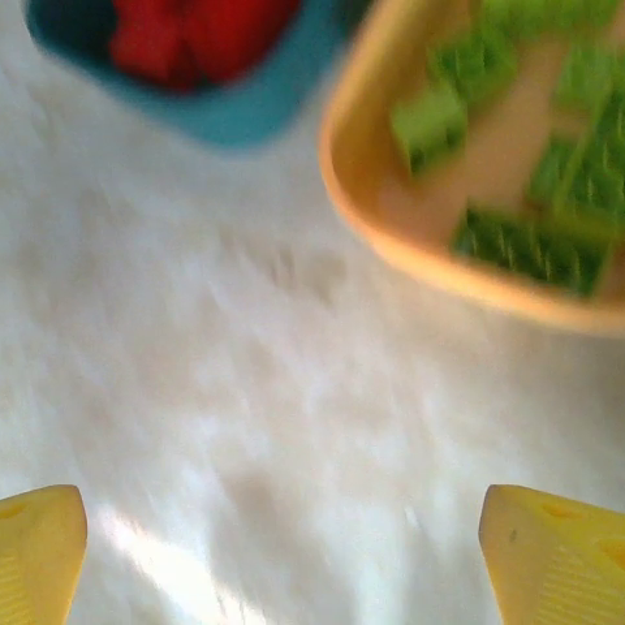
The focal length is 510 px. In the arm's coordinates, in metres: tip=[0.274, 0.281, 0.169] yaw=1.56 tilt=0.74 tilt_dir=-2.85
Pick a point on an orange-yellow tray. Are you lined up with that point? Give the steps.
Orange-yellow tray: pixel (408, 218)
Where the gripper would land if it went straight down: (367, 473)
Gap right in the picture ≈ 0.027 m
Gap up in the picture ≈ 0.125 m
Picture right, in the arm's axes = (cos(yaw), sin(yaw)) = (cos(1.56), sin(1.56)) = (0.011, 1.000)
Picture up, in the arm's axes = (-sin(yaw), cos(yaw)) = (-1.000, 0.011)
Move = gap right × picture right + gap up × picture up = 0.027 × (0.011, 1.000) + 0.125 × (-1.000, 0.011) = (-0.125, 0.028) m
Target = tip + move = (0.274, 0.281) + (-0.125, 0.028) = (0.149, 0.309) m
Distance to move = √((-0.125)² + 0.028²) = 0.128 m
Lined up (within 0.02 m)? 0.128 ≥ 0.02, so no
